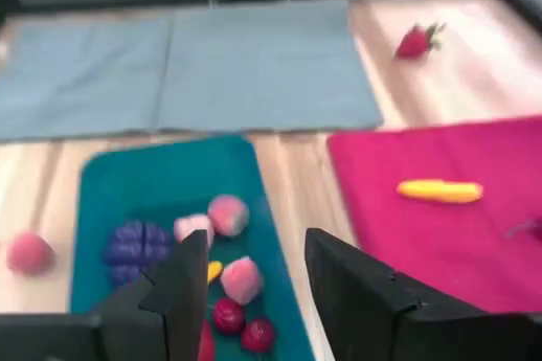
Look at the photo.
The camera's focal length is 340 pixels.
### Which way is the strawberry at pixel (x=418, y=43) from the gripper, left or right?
Right!

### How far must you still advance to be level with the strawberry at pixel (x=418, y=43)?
Approximately 338 mm.

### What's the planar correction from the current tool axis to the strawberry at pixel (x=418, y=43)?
217 mm right, 70 mm up.

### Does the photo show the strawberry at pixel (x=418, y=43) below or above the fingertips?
Above.

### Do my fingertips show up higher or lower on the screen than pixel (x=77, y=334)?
Higher.

